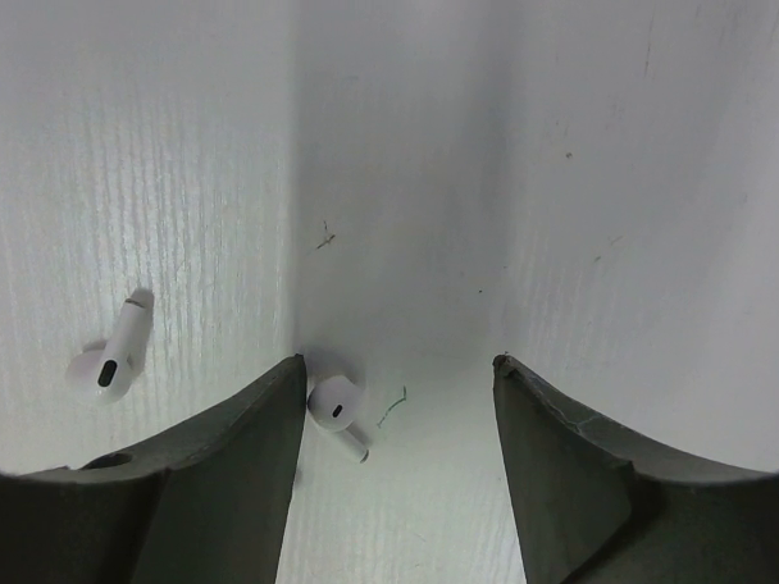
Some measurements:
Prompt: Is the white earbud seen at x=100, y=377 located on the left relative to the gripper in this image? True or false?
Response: true

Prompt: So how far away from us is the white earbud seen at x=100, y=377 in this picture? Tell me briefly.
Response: The z-distance from the camera to the white earbud seen at x=100, y=377 is 131 millimeters.

